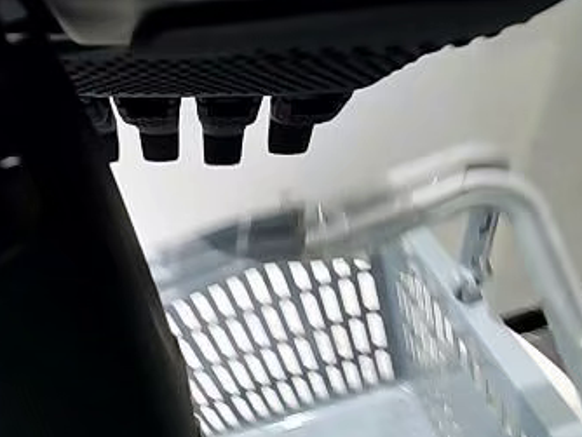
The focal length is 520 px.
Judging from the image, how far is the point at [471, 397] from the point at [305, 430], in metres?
approx 0.18 m
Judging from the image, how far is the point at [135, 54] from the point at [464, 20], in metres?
approx 0.04 m
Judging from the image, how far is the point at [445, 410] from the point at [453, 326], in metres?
approx 0.12 m
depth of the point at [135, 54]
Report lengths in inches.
Maybe 3 in.
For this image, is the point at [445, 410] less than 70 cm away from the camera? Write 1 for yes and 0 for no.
1
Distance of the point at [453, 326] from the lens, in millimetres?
I'd say 321 mm.
